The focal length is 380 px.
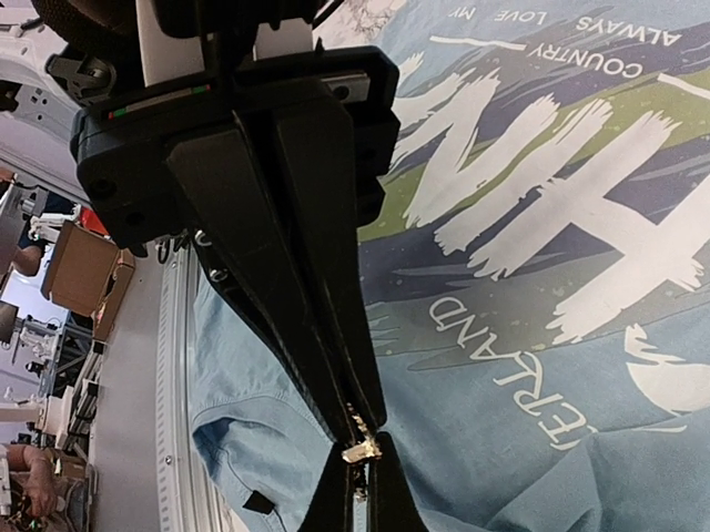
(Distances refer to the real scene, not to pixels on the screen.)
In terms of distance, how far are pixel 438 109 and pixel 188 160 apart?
197 mm

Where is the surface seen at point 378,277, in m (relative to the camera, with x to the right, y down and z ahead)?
(0.018, 0.008, 0.212)

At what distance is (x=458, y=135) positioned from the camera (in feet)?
0.692

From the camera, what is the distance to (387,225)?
0.737 ft

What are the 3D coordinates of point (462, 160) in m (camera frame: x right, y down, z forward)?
(0.065, -0.058, 0.202)

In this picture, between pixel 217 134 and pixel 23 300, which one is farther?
pixel 23 300

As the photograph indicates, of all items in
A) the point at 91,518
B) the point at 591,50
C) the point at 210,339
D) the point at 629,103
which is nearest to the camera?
the point at 629,103

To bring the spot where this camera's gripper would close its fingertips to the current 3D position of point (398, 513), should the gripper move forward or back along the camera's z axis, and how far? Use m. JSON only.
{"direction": "back", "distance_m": 0.032}

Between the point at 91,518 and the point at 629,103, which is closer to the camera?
the point at 629,103

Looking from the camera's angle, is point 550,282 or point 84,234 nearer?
point 550,282

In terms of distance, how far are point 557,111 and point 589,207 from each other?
0.201 ft

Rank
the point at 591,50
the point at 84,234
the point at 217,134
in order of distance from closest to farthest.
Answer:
1. the point at 217,134
2. the point at 591,50
3. the point at 84,234

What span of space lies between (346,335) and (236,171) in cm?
4.4

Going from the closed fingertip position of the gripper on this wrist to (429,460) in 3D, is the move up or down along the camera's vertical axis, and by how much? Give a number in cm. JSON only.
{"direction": "down", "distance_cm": 3.2}

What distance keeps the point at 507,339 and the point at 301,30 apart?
0.137 meters

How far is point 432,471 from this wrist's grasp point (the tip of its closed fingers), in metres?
0.070

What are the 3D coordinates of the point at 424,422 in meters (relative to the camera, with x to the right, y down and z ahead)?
(0.035, 0.071, 0.157)

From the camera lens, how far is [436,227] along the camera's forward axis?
19.8cm

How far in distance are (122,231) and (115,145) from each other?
35 mm

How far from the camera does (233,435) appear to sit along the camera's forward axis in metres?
0.240

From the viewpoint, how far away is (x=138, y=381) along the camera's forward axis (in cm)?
46.9

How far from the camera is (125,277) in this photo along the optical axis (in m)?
0.730

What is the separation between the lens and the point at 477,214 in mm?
182

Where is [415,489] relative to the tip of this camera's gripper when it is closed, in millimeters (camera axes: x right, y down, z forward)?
(29, 46, 50)

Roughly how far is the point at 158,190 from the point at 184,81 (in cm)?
3.2

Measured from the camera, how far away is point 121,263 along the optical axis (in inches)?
28.63

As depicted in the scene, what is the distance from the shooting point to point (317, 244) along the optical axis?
8.3 centimetres
